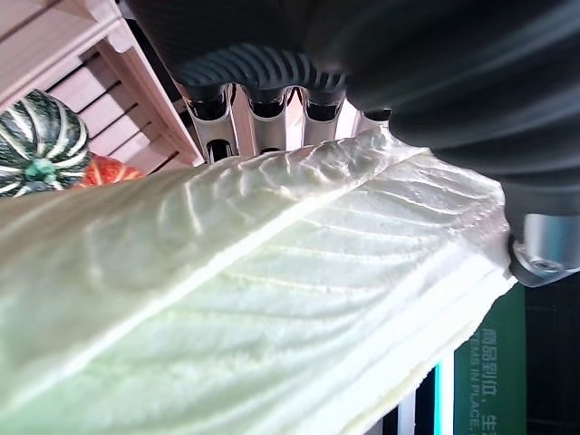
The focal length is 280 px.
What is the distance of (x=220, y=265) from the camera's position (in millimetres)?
71

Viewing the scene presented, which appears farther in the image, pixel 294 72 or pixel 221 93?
pixel 221 93

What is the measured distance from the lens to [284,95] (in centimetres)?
9.8

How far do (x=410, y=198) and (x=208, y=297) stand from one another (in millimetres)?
72

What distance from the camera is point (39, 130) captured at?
411mm

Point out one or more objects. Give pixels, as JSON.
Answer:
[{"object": "stalk", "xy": [227, 299]}]

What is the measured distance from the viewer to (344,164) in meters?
0.096

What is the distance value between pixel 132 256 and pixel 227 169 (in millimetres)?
37

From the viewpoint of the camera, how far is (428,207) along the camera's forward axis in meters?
0.098

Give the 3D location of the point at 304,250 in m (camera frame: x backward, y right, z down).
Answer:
(-0.081, 0.002, 0.004)

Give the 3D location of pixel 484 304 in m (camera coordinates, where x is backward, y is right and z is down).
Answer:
(-0.096, 0.063, 0.023)

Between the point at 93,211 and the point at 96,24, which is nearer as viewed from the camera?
the point at 93,211

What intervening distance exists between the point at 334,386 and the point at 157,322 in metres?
0.045

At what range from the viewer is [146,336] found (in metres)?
0.062

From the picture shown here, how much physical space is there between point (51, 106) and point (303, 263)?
21.63 inches

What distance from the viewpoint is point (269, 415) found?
6.3cm

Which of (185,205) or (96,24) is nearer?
(185,205)

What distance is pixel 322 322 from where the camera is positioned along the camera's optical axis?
74mm
